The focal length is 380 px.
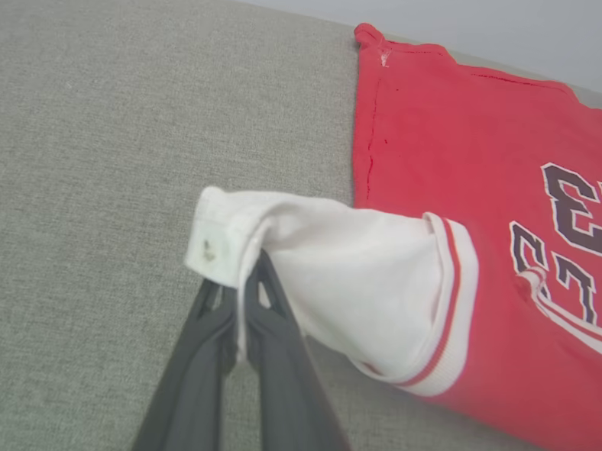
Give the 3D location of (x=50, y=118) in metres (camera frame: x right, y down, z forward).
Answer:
(-0.154, -0.067, 0.216)

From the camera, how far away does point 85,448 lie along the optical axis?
131 mm

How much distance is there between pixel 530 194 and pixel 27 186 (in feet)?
1.041

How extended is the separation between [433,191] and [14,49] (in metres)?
0.316

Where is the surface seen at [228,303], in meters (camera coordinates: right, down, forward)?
(-0.016, 0.017, 0.080)

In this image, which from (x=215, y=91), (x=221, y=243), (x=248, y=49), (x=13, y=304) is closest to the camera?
(x=221, y=243)

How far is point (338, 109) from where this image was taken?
0.945 ft

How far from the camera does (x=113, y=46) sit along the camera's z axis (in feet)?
0.919

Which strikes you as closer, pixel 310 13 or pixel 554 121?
pixel 554 121

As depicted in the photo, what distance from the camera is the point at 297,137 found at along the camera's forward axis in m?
0.255

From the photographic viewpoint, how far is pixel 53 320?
152 mm

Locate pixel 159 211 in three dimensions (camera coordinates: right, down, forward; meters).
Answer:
(-0.076, -0.008, 0.195)

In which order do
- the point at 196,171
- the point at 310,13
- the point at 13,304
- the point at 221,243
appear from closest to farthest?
the point at 221,243, the point at 13,304, the point at 196,171, the point at 310,13

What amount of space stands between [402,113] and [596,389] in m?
0.213

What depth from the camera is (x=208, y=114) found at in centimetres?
25.0

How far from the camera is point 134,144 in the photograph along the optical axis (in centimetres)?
21.8

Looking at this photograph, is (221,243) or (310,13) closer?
(221,243)

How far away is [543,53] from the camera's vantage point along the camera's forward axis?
0.641m

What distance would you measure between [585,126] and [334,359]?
0.359m

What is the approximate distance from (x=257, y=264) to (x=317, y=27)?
371 mm

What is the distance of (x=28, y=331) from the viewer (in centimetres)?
14.7

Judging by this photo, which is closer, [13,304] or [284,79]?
[13,304]

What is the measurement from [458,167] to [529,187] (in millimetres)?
53
